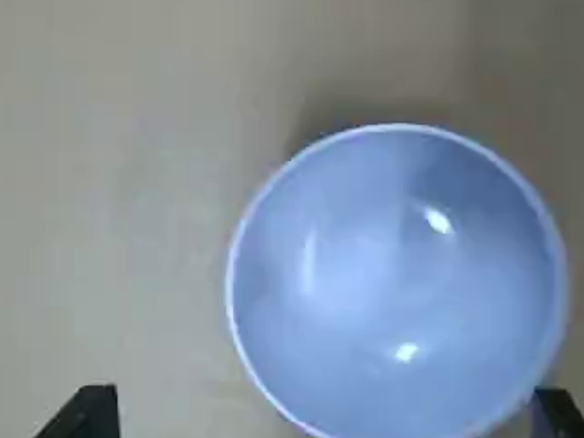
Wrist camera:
depth reading for pixel (445, 254): 313 mm.
depth reading for pixel (28, 323): 352 mm.
depth reading for pixel (463, 232): 308 mm.
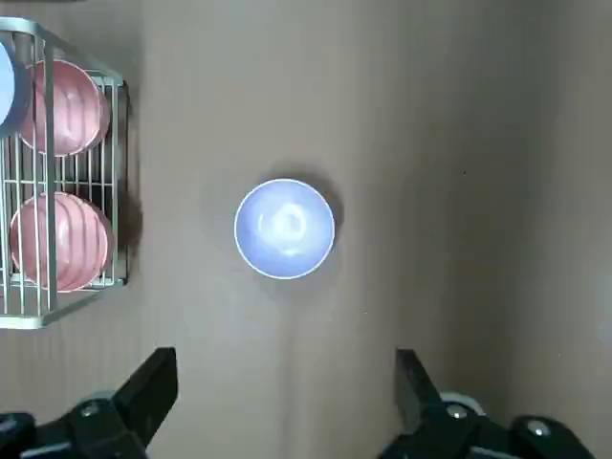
depth reading for pixel (511, 312): 557 mm.
depth reading for pixel (413, 293): 558 mm.
depth reading for pixel (414, 269): 555 mm.
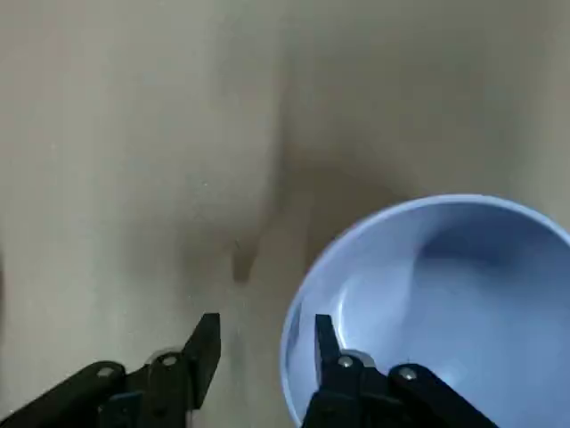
depth reading for pixel (244, 364): 200 mm.
depth reading for pixel (395, 135): 180 mm.
depth reading for pixel (280, 183): 183 mm.
